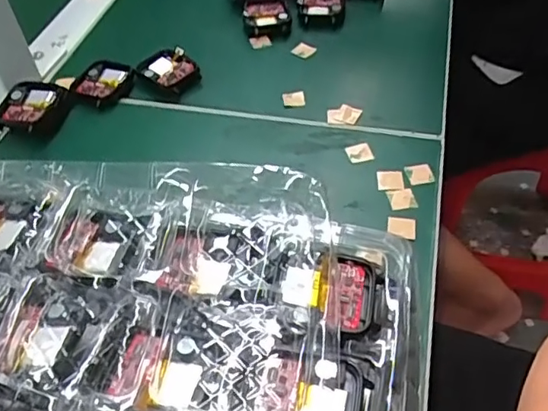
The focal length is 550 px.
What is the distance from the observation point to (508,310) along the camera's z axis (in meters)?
1.01

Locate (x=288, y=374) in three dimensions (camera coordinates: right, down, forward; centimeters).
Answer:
(0.5, 6.4, 20.8)

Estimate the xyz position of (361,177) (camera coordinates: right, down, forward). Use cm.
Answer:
(5.4, -1.7, 34.1)

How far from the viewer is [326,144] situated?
36.0 centimetres

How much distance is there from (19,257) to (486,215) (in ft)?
4.21

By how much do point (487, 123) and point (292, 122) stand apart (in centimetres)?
49.7

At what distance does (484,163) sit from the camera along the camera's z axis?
2.789ft

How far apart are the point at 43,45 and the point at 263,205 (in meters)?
0.32

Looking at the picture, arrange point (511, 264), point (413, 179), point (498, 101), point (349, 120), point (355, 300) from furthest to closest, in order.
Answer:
1. point (511, 264)
2. point (498, 101)
3. point (349, 120)
4. point (413, 179)
5. point (355, 300)

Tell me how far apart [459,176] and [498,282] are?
0.807 feet

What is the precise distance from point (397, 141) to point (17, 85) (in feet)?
0.87

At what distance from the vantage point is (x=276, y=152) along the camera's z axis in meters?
0.36

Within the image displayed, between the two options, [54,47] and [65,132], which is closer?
[65,132]

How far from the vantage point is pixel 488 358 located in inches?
20.57

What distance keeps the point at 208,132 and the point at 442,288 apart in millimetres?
674

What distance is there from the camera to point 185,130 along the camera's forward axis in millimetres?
383

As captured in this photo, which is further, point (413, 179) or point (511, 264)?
point (511, 264)

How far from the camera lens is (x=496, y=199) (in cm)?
132.0

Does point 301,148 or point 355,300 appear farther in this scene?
point 301,148

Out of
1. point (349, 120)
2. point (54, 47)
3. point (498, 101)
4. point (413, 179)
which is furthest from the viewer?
point (498, 101)

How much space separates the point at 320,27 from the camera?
17.48 inches

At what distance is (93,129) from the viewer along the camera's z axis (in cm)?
38.7

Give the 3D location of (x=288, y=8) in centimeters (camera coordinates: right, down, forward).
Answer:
(1.2, -16.3, 45.8)
